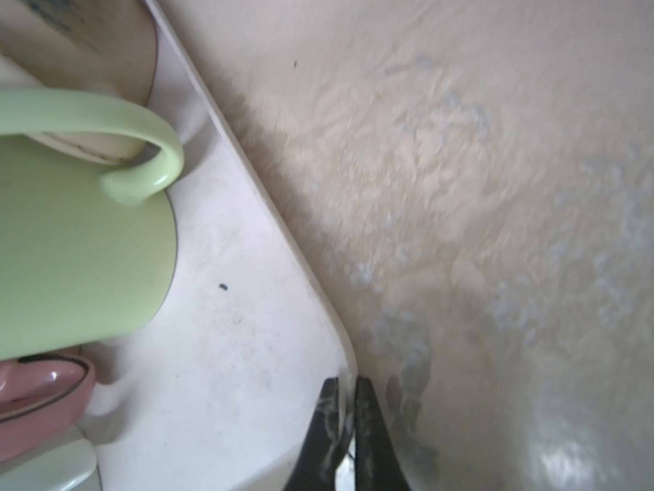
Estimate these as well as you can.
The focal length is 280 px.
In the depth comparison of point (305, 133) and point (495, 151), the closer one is point (495, 151).
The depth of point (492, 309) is 8.6 cm.
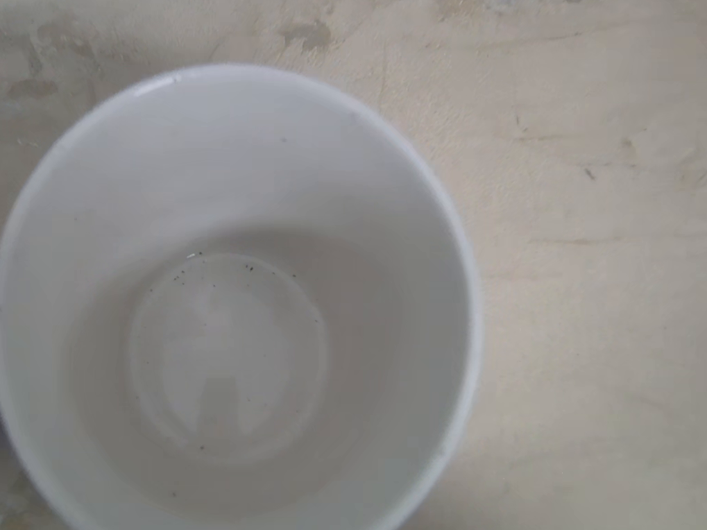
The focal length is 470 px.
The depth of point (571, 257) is 20.8 cm.
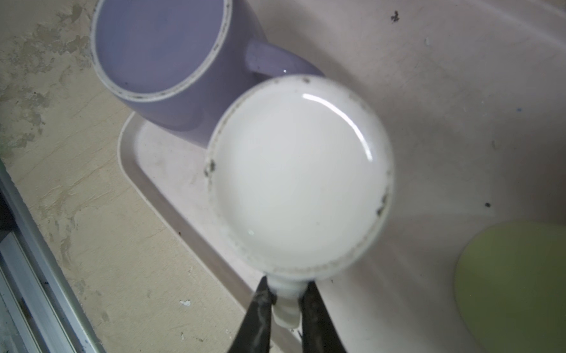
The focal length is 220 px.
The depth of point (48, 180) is 21.8 cm.
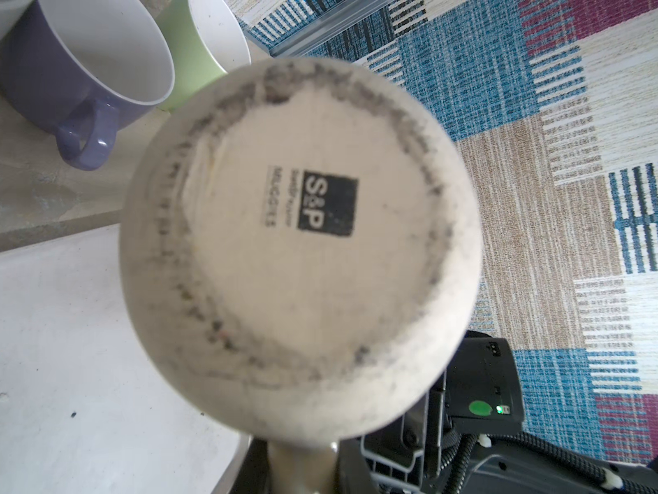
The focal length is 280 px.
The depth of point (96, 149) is 16.4 cm.
